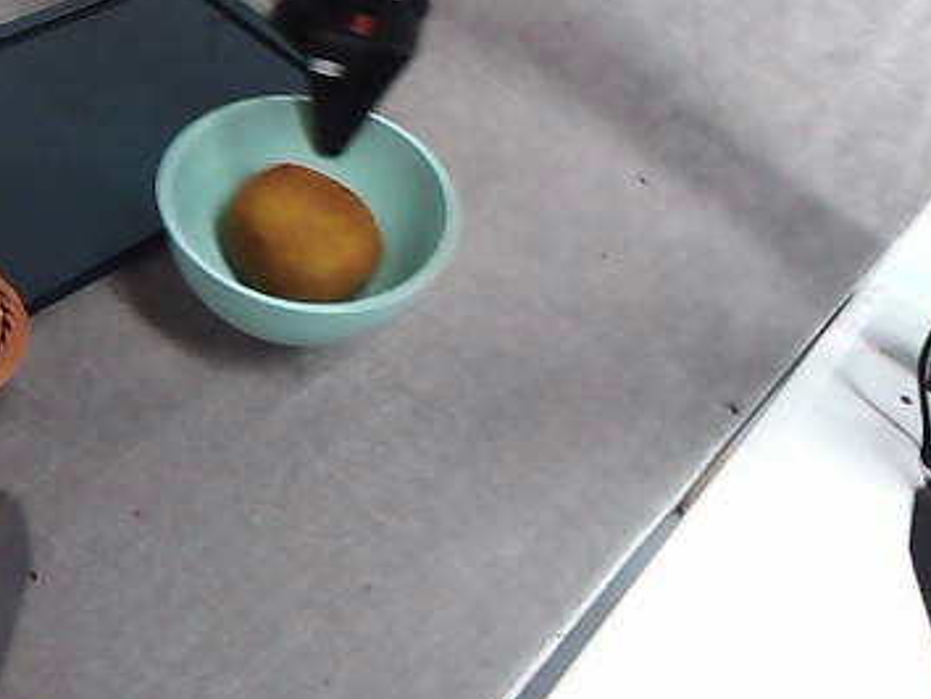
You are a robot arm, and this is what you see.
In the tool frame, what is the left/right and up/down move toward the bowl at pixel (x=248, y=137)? left: 10.5 centimetres, then down: 8.0 centimetres
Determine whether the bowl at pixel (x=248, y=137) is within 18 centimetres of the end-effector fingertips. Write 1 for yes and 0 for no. 0
